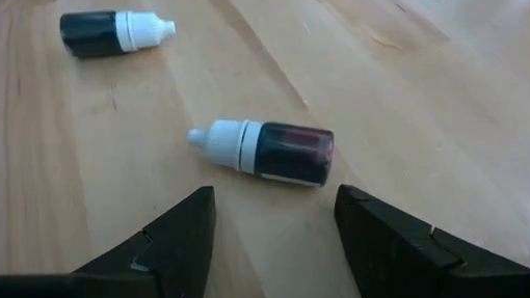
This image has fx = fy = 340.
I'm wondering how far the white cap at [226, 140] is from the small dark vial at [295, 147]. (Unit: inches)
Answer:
Approximately 0.9 inches.
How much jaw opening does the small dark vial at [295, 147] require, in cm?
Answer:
Approximately 2.3 centimeters.
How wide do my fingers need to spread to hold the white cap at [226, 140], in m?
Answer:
Approximately 0.014 meters.
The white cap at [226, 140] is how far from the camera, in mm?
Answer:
Approximately 107 millimeters.
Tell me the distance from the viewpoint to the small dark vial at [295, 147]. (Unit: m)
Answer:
Approximately 0.102 meters.
